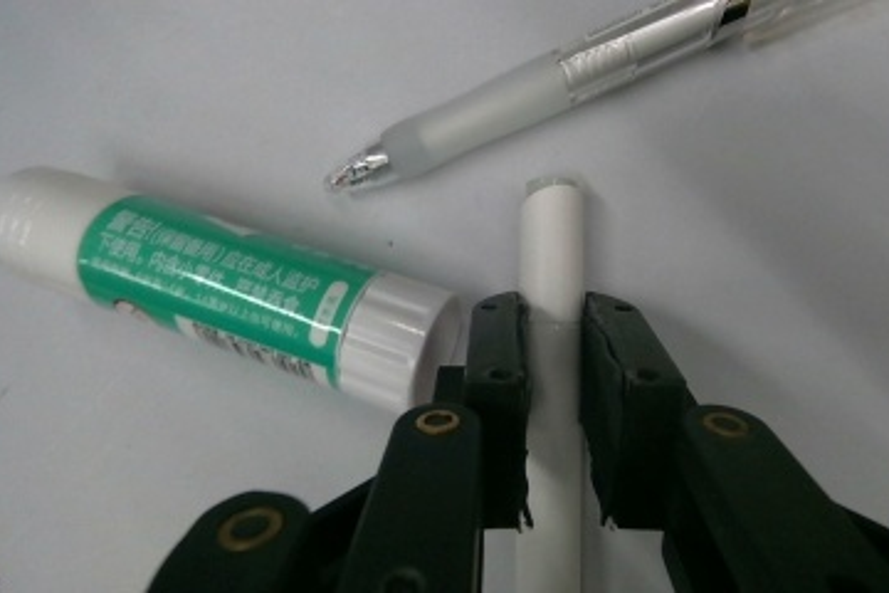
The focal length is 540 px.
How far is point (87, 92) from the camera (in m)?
0.133
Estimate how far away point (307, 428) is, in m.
0.118
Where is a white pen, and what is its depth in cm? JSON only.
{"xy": [672, 30], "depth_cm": 10.4}
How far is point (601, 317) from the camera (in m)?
0.082
